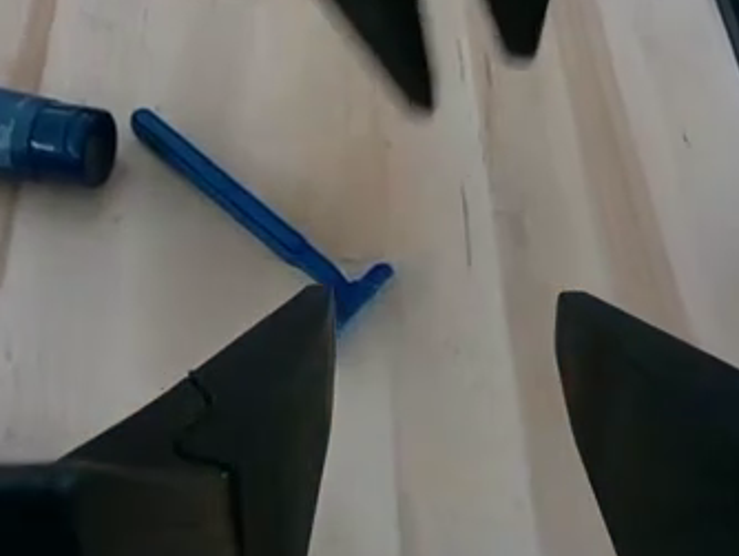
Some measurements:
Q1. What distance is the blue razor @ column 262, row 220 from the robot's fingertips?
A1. 6.1 in

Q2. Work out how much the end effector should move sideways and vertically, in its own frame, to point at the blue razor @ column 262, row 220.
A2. left 2.1 in, down 1.6 in

